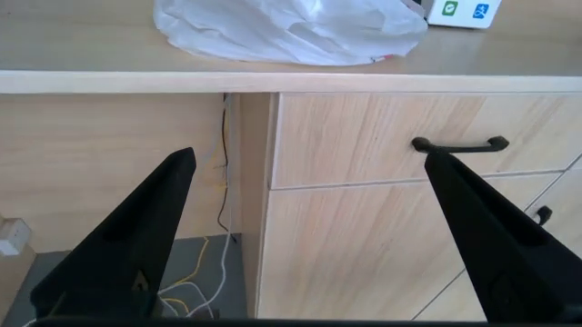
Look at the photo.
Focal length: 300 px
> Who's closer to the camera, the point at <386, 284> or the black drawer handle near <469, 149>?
the black drawer handle near <469, 149>
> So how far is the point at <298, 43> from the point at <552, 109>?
306 millimeters
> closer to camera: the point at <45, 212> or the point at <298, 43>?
the point at <298, 43>
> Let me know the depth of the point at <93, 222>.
1008 millimeters
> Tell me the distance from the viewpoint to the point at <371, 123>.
301 millimeters
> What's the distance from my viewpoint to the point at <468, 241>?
100 millimeters
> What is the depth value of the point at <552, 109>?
336 millimeters
